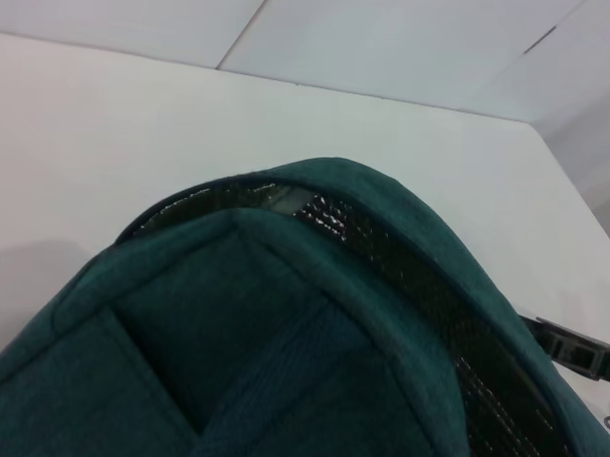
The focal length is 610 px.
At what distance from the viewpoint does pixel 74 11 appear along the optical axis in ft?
1.346

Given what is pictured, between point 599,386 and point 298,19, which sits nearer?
point 298,19

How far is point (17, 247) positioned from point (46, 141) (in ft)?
0.266

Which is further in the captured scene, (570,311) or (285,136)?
(570,311)

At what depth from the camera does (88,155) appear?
391 millimetres

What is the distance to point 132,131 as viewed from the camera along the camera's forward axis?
16.77 inches

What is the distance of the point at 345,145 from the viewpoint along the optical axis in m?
0.590

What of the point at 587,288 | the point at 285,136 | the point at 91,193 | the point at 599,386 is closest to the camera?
the point at 91,193

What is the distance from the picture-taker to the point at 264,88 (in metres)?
0.555

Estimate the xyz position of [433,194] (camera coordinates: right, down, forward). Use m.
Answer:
(0.135, -0.036, 0.644)

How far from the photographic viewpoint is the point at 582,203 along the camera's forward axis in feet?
2.973

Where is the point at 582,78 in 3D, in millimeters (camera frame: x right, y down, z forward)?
(378, -205, 851)

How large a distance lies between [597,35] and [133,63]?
569mm

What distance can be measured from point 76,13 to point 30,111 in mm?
80

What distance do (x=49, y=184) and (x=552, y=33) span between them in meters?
0.578

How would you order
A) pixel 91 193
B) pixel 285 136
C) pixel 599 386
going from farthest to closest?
pixel 599 386, pixel 285 136, pixel 91 193

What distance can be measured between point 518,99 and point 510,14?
0.225 m

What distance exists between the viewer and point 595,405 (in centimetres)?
61.3

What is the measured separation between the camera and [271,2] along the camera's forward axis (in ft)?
1.561

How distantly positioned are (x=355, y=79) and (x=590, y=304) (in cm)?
38.8

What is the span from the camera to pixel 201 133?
0.469m

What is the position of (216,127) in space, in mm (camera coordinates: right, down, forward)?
(-70, -81, 484)

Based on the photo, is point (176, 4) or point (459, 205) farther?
point (459, 205)
